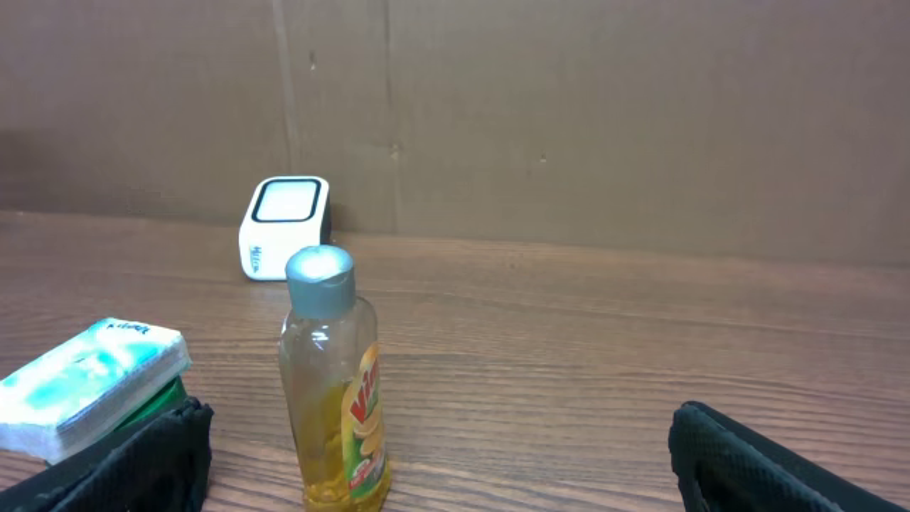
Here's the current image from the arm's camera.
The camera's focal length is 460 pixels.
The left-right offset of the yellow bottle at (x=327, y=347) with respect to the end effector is 5.8 centimetres to the left.
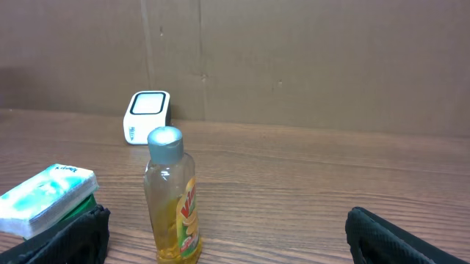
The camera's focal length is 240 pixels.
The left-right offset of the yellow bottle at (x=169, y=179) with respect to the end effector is 5.8 centimetres to the left.
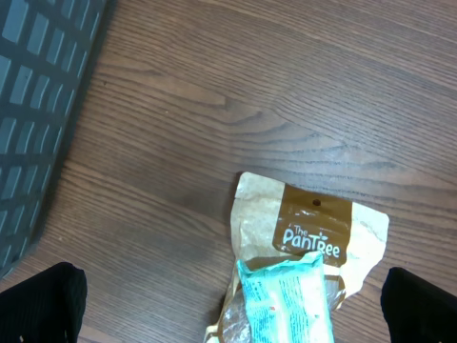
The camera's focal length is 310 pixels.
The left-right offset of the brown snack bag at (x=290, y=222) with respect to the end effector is 5.7 centimetres to the right.
